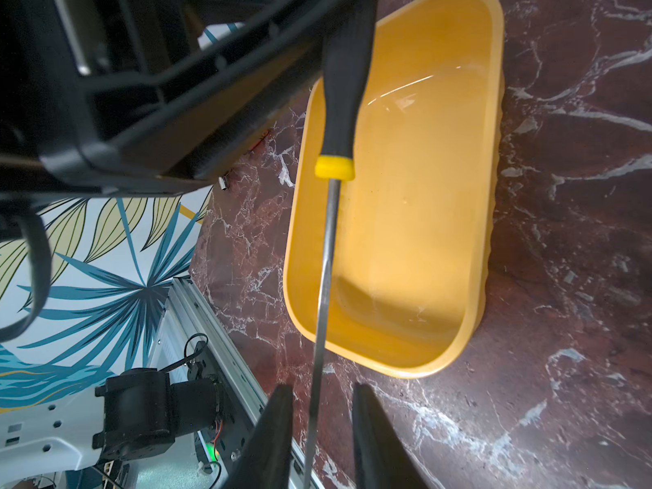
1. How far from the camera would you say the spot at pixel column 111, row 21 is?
approx. 2.4 inches
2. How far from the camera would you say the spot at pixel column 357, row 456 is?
approx. 3.0 inches
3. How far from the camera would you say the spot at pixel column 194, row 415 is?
approx. 14.4 inches
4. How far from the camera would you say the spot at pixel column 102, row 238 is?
approx. 20.3 inches
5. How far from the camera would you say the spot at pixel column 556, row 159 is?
approx. 7.3 inches
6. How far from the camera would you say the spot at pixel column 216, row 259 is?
approx. 19.6 inches
